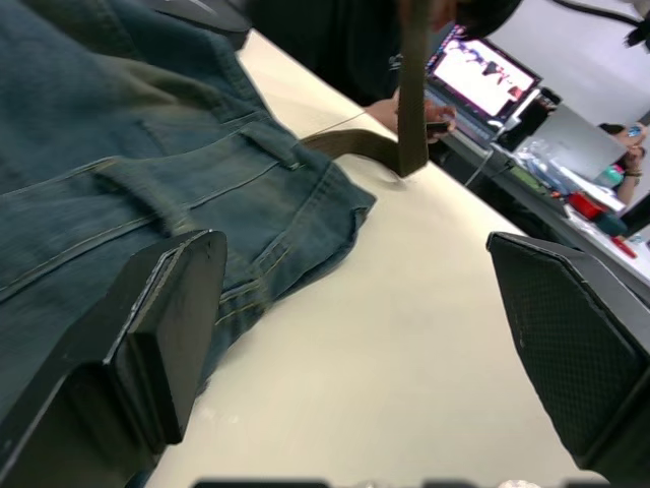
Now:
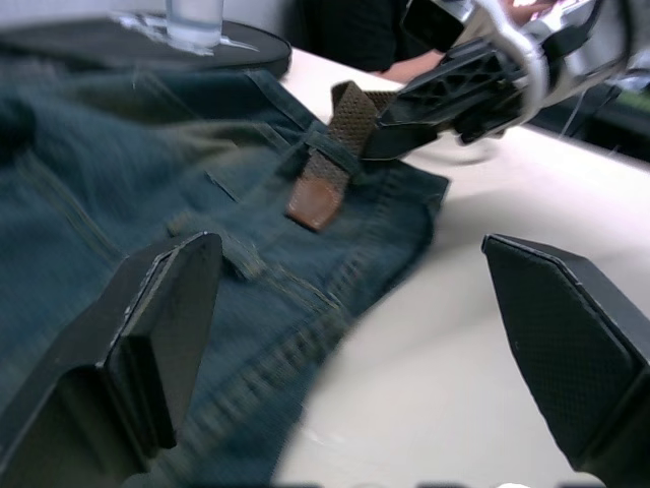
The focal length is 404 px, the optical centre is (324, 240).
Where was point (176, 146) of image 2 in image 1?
[112, 80]
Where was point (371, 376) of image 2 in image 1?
[276, 362]
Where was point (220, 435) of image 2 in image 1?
hidden
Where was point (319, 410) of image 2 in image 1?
[219, 386]
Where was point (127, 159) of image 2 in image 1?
[51, 74]
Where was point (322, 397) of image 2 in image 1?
[225, 373]
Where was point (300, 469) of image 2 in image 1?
[190, 443]
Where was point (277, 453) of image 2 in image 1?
hidden
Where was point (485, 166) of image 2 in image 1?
[407, 193]
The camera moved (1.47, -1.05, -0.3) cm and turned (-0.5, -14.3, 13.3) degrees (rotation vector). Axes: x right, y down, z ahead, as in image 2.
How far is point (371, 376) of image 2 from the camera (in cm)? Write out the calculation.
Same point in image 1: (276, 362)
Lens distortion: small
With the camera's turn undone = (276, 362) rotated by (0.5, 14.3, -13.3) degrees = (406, 355)
Shift in x = 406 − 371 = 35 px
Pixels from centre = 406 − 324 = 82 px
Depth = (focal length × move right − pixels from centre × move ahead) / shift = (404 × 1.47 − 82 × (-0.3)) / 35 = (593.88 − (-24.6)) / 35 = 618.48 / 35 = 17.7 cm
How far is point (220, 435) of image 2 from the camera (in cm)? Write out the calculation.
Same point in image 1: hidden, so can't triangulate
Estimated depth ≈ 13.8 cm
